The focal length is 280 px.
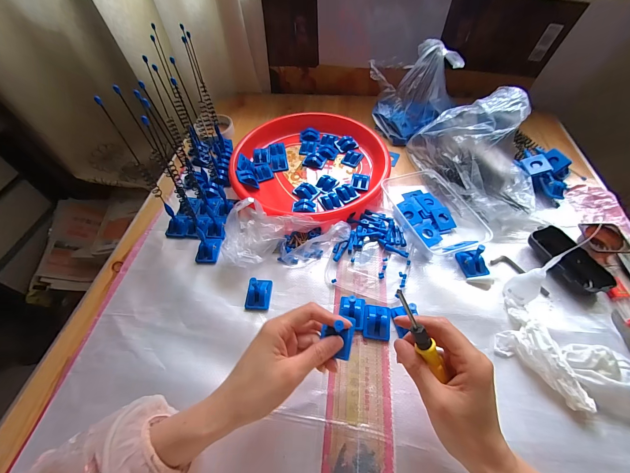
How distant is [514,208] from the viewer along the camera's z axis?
457 millimetres

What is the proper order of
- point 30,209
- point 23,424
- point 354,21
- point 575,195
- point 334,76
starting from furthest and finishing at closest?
1. point 30,209
2. point 334,76
3. point 354,21
4. point 575,195
5. point 23,424

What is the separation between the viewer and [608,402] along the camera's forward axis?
0.308 metres

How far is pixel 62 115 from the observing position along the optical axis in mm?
860

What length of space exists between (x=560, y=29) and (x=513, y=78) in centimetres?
11.7

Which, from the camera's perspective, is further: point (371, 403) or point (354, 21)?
point (354, 21)

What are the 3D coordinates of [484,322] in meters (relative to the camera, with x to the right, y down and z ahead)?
(0.225, 0.115, 0.373)

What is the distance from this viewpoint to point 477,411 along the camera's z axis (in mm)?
232

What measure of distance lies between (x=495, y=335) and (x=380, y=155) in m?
0.356

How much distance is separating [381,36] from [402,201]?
43.3cm

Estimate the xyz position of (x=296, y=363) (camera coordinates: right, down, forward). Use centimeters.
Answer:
(-1.7, 11.6, 25.7)

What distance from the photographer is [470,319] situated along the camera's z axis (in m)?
0.375

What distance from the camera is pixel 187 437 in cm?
23.0

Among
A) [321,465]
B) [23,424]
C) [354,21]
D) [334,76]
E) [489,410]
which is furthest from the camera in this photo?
[334,76]

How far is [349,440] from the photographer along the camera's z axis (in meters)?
0.303

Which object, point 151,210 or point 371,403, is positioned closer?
point 371,403

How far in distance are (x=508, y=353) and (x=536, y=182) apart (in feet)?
1.091

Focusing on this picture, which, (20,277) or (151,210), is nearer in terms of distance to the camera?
(151,210)

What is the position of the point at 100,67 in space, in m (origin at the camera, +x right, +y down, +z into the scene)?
(-0.613, -0.482, 0.798)

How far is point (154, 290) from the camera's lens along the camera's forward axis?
419 mm

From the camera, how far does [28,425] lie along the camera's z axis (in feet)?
1.058

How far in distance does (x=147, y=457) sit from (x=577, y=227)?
0.624 metres

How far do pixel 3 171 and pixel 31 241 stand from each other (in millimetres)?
253
